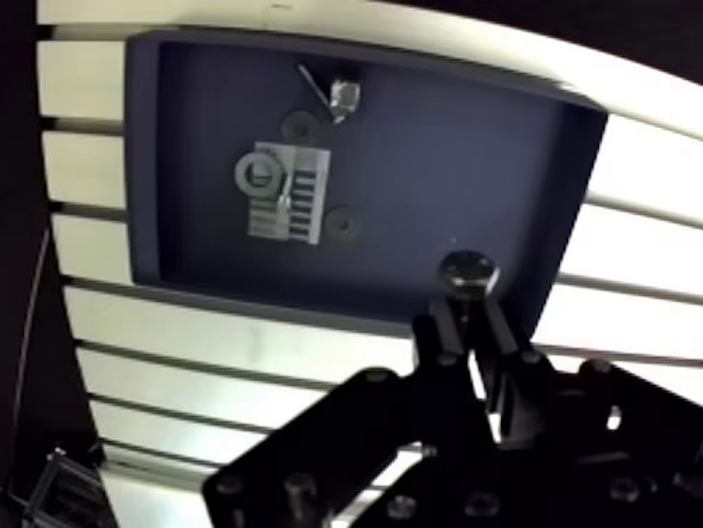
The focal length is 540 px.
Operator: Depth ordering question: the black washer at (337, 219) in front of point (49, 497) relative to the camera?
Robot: yes
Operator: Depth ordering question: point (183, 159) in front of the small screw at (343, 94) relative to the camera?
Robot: no
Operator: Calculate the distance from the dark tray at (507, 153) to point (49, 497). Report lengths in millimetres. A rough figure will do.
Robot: Taking depth into account, the dark tray at (507, 153) and point (49, 497) are 2267 mm apart.
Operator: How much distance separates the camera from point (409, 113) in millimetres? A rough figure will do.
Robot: Relative to the camera, point (409, 113) sits at a depth of 236 mm.
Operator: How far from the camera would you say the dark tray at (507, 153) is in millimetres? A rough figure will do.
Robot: The dark tray at (507, 153) is at a depth of 243 mm.
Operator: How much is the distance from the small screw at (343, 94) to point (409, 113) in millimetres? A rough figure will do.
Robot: The small screw at (343, 94) and point (409, 113) are 36 mm apart.
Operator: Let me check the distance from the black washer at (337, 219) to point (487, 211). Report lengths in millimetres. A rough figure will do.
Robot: The vector from the black washer at (337, 219) to point (487, 211) has a length of 74 mm.
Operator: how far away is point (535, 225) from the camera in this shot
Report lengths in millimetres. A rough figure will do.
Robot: In this image, the depth of point (535, 225) is roughly 258 mm.
